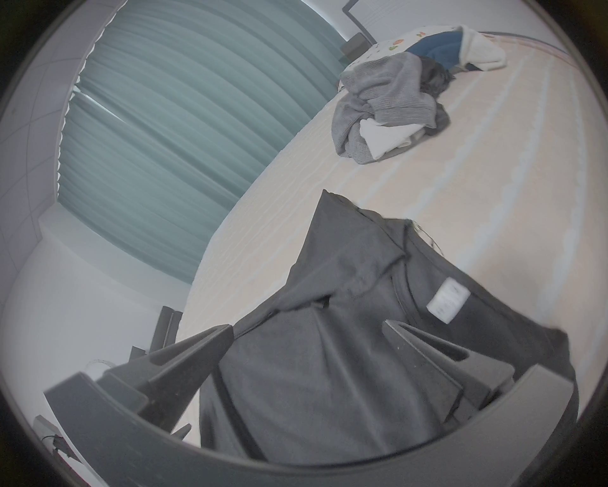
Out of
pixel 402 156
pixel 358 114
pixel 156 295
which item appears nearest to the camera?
pixel 402 156

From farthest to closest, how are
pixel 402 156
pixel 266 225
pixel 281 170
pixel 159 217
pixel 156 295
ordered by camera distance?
pixel 156 295 → pixel 159 217 → pixel 281 170 → pixel 266 225 → pixel 402 156

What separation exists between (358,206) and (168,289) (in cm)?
267.1

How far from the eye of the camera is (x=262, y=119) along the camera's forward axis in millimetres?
1100

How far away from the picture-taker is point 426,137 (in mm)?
187

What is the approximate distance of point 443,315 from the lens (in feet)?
0.318

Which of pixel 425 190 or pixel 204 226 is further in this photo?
pixel 204 226

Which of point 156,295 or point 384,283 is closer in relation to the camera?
point 384,283

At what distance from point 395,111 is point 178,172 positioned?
171.9 centimetres

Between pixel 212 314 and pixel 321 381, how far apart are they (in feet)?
1.441

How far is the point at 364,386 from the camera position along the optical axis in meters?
0.105

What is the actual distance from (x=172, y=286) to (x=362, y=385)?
2.710m

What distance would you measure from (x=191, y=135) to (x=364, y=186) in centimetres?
154.2

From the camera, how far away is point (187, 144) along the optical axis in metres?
1.087

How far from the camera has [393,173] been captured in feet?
0.675

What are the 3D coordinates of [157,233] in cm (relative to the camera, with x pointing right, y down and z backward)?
(-171.8, -12.5, -153.7)

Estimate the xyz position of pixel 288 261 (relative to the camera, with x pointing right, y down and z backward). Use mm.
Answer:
(-25, 30, -286)

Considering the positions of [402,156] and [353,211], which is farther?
[402,156]

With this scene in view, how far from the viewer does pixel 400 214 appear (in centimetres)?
17.2

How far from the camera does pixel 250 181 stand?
1425 mm

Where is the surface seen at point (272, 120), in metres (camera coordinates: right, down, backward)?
(-0.250, -0.994, -1.123)

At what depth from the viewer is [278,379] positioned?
6.71 inches

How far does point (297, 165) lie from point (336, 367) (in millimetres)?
570
